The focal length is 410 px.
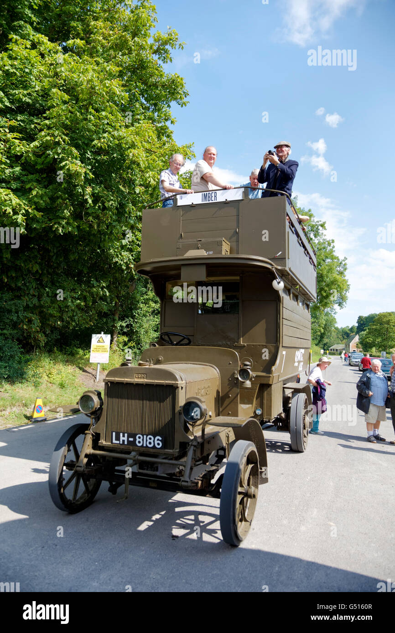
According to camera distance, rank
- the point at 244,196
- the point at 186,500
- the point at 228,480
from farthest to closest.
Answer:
the point at 244,196 → the point at 186,500 → the point at 228,480

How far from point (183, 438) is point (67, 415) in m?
7.25

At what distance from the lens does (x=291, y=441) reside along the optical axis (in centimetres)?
737

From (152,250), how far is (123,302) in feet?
40.5

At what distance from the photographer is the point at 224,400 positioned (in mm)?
5352

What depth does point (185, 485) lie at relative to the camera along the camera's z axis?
371 centimetres

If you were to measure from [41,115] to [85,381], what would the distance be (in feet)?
26.4

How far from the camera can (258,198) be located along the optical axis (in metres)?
6.01

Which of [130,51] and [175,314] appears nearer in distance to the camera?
[175,314]

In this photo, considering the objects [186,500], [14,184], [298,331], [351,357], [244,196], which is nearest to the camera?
[186,500]

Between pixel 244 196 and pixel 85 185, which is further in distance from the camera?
pixel 85 185

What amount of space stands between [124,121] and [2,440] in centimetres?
939

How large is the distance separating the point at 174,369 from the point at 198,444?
0.81 meters

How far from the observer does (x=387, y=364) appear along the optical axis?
29.0 metres

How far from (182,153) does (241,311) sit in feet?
39.0

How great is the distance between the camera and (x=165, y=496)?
5168 mm

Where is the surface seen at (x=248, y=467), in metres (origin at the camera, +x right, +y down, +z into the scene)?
(0.52, 1.55, 4.21)

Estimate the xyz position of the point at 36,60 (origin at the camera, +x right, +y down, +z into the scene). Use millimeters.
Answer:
(-3971, -6308, 10164)

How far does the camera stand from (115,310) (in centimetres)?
1773

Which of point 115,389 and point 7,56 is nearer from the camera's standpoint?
point 115,389

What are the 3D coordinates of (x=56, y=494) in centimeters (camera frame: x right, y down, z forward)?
(-143, 182, 420)

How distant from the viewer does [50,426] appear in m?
8.85

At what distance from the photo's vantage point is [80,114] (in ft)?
34.8
